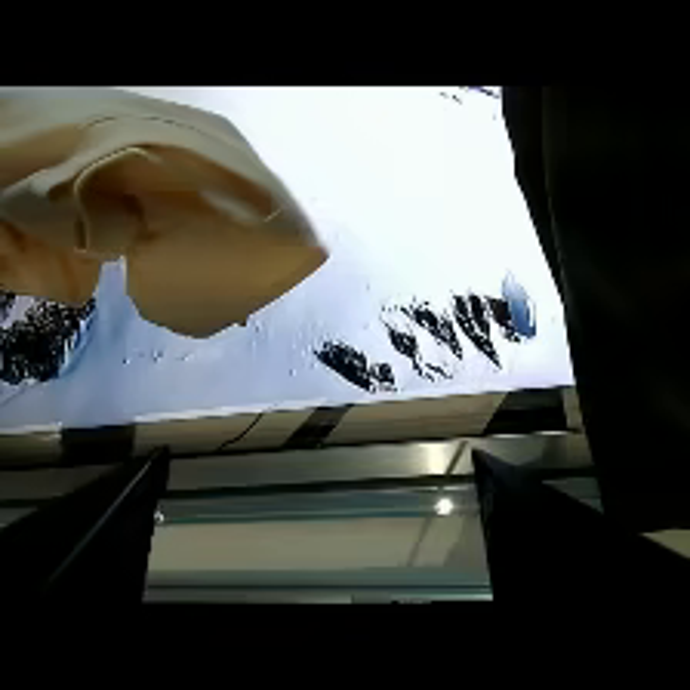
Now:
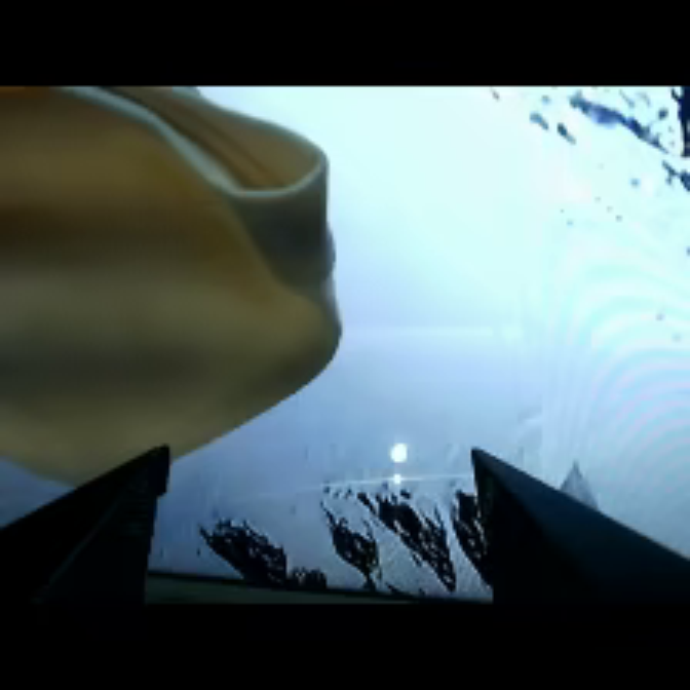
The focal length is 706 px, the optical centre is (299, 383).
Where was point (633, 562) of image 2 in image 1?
on the gripper
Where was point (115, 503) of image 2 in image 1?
on the gripper
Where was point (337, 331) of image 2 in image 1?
[320, 254]
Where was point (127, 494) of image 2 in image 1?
on the gripper
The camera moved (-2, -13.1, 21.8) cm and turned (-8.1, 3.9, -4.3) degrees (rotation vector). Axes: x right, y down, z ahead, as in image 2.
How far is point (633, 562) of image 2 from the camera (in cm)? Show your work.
Same point in image 1: it moves with the camera, so can't triangulate
Depth by eye ≈ 10.9 cm
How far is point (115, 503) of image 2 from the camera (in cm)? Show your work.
Same point in image 1: it moves with the camera, so can't triangulate
Depth by eye ≈ 13.2 cm
